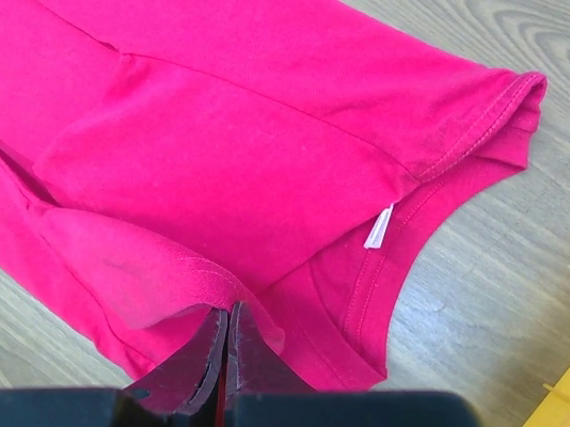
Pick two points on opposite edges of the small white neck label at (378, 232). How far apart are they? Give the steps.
Physical span ~ 3.0 cm
Opposite edges: (371, 248), (392, 204)
Span in pixels = sqrt((392 - 371)**2 + (248 - 204)**2) = 49 px
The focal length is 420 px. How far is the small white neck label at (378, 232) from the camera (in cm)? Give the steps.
Depth = focal length * physical span / span in pixels = 420 * 3.0 / 49 = 25.7 cm
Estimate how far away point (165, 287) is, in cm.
21.5
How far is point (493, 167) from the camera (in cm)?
24.3
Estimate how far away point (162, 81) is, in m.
0.283
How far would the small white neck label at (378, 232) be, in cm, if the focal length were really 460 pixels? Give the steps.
Depth = focal length * physical span / span in pixels = 460 * 3.0 / 49 = 28.2 cm
